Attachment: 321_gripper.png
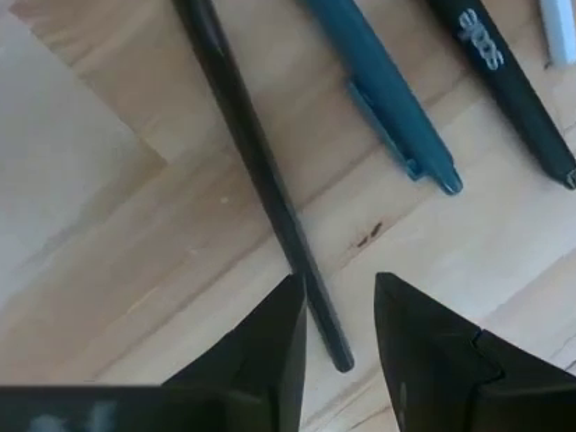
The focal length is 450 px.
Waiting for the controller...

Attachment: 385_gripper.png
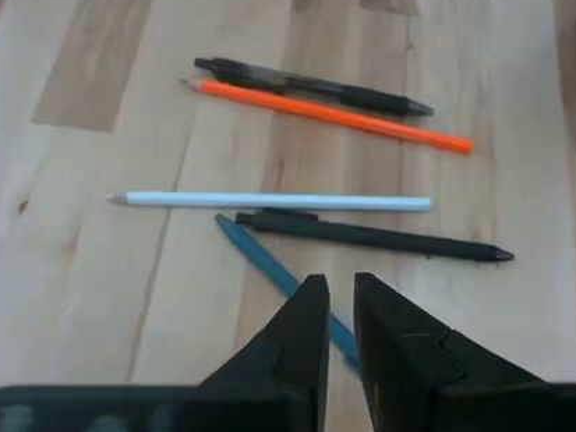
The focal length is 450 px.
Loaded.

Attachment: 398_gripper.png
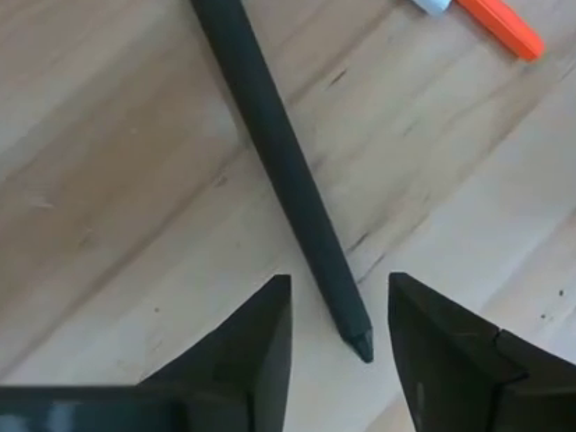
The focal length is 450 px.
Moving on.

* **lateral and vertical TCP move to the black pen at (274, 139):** 2 cm left, 3 cm up
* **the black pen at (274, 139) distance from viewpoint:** 11 cm
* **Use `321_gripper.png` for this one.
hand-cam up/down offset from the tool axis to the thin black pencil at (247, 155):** 3 cm up
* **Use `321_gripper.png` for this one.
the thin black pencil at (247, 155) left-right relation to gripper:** Left
